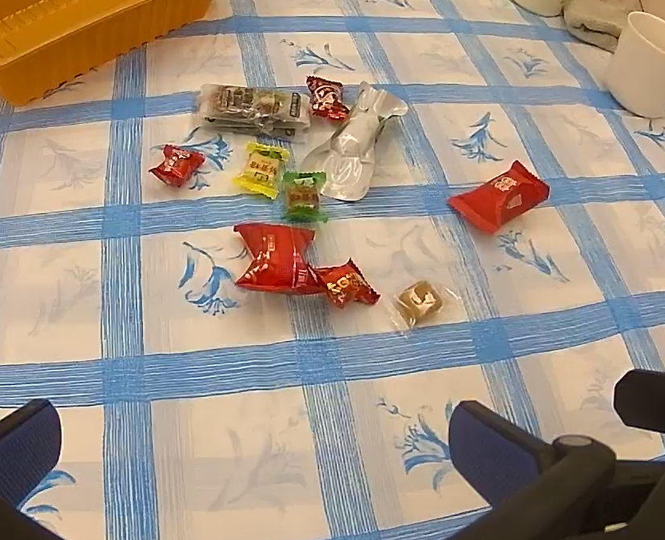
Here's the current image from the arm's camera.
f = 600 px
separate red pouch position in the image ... (497, 195)
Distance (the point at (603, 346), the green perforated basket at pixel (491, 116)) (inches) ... No green perforated basket in this image.
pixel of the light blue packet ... Not in the image.
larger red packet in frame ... Yes.
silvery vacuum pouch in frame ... Yes.
